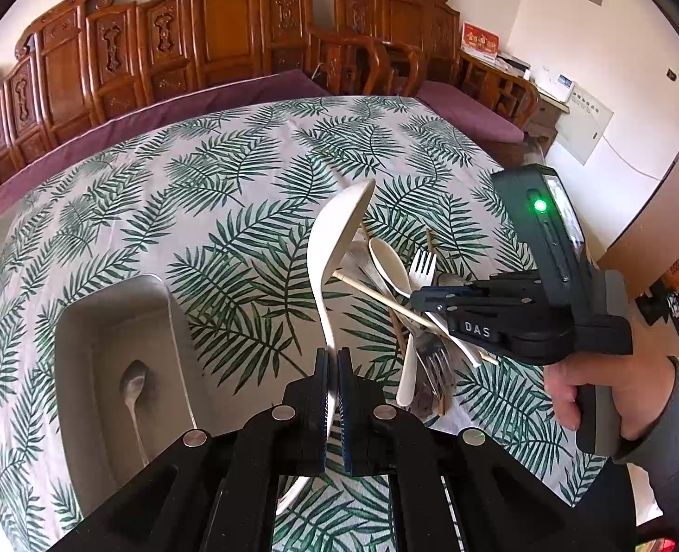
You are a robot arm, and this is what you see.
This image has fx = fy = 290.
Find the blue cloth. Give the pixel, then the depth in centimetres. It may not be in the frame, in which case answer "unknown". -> unknown
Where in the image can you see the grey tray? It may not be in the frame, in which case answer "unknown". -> (102, 323)
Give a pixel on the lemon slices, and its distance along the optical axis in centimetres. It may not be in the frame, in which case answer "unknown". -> unknown
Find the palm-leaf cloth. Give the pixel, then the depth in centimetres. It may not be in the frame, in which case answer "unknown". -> (223, 193), 32.6 cm
